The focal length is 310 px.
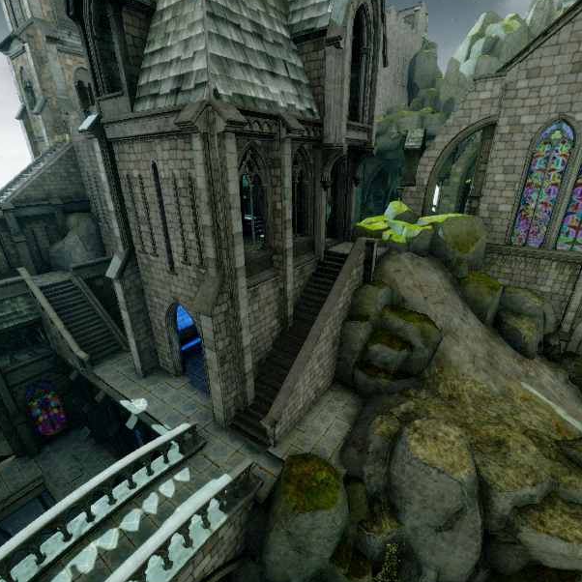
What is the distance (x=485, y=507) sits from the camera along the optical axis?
983cm

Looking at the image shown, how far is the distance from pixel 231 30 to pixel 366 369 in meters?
14.9

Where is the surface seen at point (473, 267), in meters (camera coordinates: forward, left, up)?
(18.76, -10.99, 1.40)

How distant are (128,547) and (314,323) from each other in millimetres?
10045

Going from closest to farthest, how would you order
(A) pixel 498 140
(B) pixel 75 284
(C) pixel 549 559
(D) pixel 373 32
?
(C) pixel 549 559, (D) pixel 373 32, (A) pixel 498 140, (B) pixel 75 284

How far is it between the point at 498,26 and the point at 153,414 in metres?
47.1

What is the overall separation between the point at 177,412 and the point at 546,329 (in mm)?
22104

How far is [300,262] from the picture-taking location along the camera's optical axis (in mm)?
15973

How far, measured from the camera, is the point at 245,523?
11.1m

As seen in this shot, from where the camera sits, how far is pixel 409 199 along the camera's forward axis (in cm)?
2176

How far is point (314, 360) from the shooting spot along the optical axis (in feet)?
46.5

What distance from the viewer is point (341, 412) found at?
1450 cm

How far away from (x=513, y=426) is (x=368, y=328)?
6991 millimetres

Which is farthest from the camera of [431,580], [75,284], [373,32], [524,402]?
[75,284]

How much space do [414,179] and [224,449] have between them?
64.5 feet

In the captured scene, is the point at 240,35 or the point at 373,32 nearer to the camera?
the point at 240,35

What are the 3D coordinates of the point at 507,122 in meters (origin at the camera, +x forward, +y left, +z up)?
(17.66, -12.14, 9.46)

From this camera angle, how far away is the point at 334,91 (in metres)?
13.8

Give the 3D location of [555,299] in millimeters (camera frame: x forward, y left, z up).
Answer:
(18642, -15849, -521)

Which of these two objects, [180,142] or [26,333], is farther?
[26,333]

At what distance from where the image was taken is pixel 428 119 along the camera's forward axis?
1512 inches

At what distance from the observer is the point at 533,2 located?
39.0 m

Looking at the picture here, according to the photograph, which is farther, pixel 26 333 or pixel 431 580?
pixel 26 333
